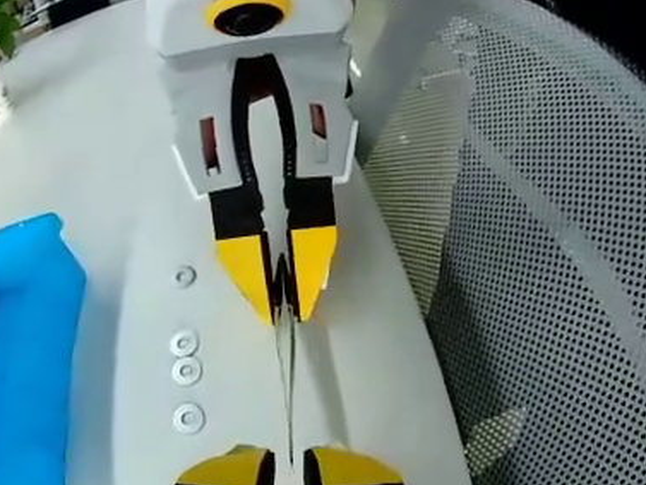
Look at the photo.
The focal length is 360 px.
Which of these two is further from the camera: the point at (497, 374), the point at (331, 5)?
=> the point at (497, 374)
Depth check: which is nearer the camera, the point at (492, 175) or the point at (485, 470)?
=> the point at (485, 470)
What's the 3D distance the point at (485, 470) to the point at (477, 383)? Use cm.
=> roughly 5.2 cm
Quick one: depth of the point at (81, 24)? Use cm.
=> roughly 95.2 cm
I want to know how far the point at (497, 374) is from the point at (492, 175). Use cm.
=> roughly 12.5 cm
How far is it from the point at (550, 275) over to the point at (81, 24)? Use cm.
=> roughly 153.5 cm
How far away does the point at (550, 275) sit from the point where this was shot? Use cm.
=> roughly 16.1 cm
